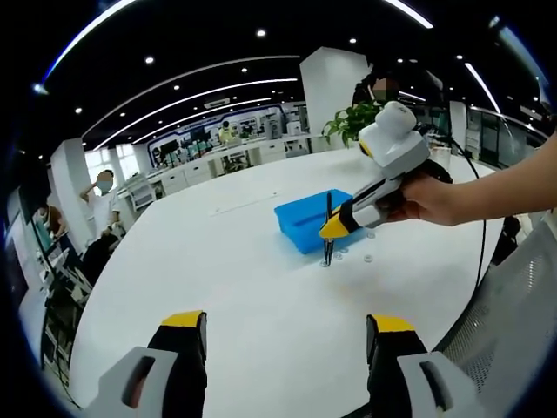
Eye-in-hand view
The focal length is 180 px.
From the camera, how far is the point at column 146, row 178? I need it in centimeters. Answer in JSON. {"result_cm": 197.9}
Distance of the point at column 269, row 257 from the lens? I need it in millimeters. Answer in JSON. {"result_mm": 341}
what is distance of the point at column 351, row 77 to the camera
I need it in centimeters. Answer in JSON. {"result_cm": 222.2}
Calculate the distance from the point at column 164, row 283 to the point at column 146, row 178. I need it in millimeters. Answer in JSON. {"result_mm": 2546}
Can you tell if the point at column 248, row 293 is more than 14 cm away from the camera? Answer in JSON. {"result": true}
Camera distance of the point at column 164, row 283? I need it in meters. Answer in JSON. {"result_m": 0.307}
